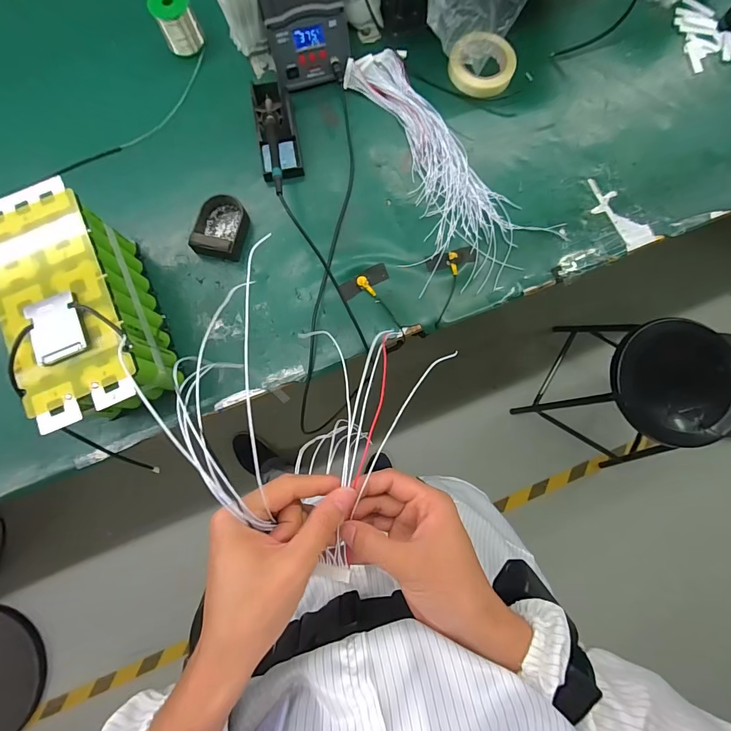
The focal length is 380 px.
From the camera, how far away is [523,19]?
0.75 metres

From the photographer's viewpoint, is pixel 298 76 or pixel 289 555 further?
pixel 298 76

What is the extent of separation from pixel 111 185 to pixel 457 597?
0.78m

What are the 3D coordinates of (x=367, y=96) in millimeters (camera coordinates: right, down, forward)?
(4, -479, 676)

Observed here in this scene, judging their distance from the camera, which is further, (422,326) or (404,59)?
(404,59)

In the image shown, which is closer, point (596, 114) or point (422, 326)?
point (422, 326)

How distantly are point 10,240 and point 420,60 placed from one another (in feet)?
2.35

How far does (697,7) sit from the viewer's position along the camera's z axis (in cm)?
73.1

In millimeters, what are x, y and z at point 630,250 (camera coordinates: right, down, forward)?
(449, -194, 644)

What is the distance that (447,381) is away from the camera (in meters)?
1.35

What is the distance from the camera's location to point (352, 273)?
2.055ft

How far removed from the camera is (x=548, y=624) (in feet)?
0.83

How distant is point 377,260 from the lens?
0.63m

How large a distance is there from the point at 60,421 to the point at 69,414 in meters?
0.01

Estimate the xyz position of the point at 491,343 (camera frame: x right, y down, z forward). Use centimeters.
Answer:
(43.1, -7.4, 130.2)

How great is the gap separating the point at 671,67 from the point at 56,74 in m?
1.21

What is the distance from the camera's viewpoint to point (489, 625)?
24.4cm

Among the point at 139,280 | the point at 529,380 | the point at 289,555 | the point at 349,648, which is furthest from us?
the point at 529,380

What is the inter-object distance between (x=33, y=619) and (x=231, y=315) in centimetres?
129.1

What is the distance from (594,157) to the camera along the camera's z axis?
0.68 metres

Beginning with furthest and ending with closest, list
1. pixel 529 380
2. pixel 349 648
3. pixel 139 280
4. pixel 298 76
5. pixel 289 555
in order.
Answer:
1. pixel 529 380
2. pixel 298 76
3. pixel 139 280
4. pixel 349 648
5. pixel 289 555

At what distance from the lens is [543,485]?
129.8 centimetres

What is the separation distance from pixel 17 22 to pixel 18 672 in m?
1.65
